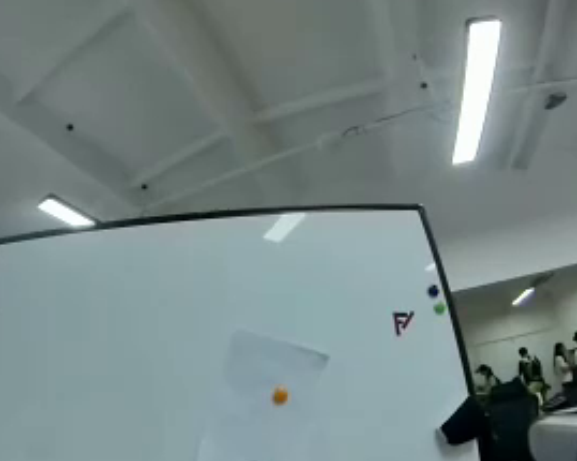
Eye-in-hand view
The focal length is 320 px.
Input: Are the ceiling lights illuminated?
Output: Yes, the ceiling lights are illuminated.
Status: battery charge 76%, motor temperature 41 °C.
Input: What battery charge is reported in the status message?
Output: The reported battery charge is 76%.
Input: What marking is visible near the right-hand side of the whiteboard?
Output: A dark and red letter-like logo
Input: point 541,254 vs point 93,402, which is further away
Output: point 541,254
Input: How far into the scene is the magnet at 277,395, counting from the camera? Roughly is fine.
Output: 2 feet
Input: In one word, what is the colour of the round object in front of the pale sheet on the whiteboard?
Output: Orange
